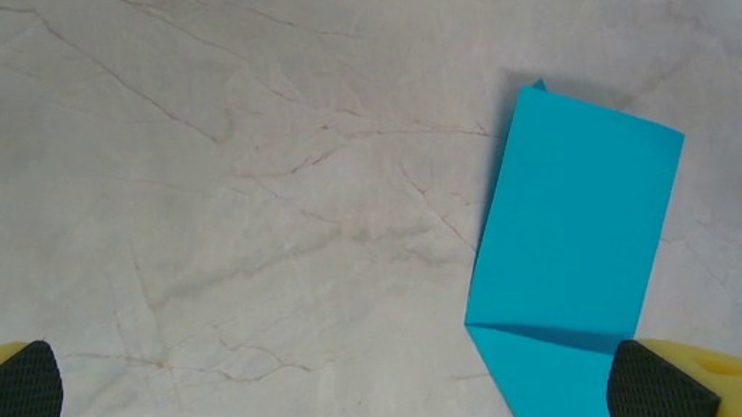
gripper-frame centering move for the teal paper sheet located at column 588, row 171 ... 11.4 centimetres to the right, 4.1 centimetres down
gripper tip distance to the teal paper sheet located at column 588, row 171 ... 19.3 centimetres
